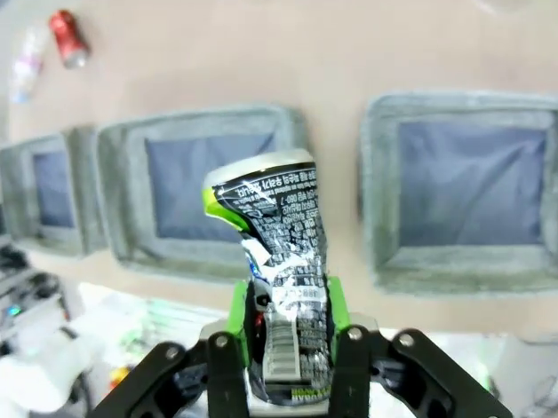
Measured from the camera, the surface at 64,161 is 530 millimeters away.
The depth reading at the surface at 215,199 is 123 millimeters.
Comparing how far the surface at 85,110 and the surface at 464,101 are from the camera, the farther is the surface at 85,110.
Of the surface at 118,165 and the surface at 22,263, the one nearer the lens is the surface at 118,165.
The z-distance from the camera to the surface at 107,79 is 472 millimeters.
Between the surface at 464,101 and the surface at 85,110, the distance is 585 millimeters.
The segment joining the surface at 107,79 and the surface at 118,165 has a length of 165 millimeters.
